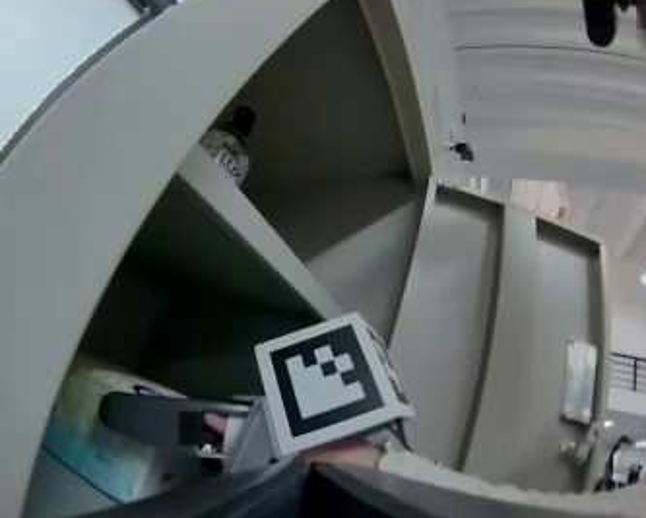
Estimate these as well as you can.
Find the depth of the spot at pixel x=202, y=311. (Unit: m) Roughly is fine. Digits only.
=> 0.39
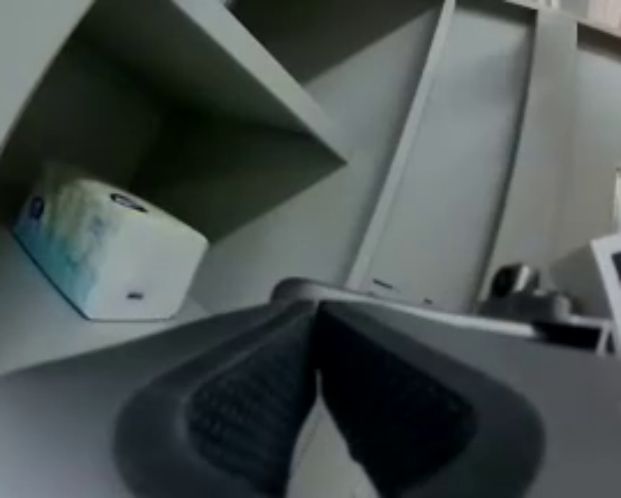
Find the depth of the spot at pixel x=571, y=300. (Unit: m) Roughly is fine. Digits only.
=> 0.13
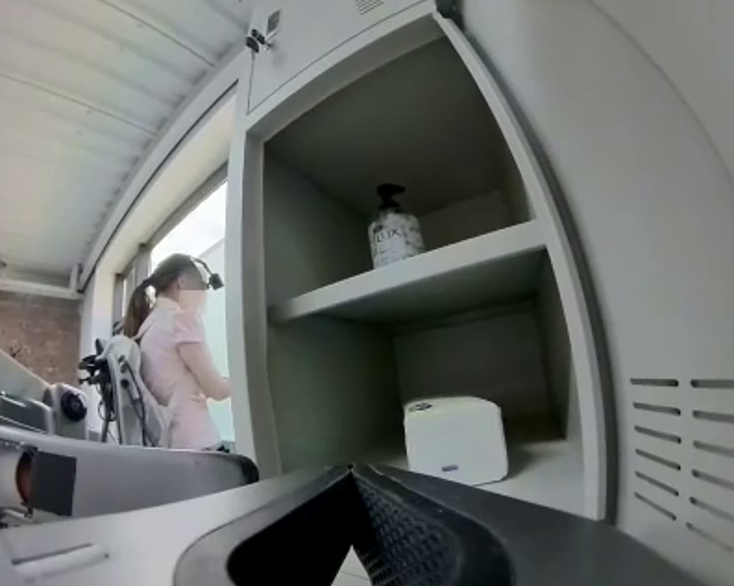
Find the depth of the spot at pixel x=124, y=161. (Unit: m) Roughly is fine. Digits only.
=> 1.76
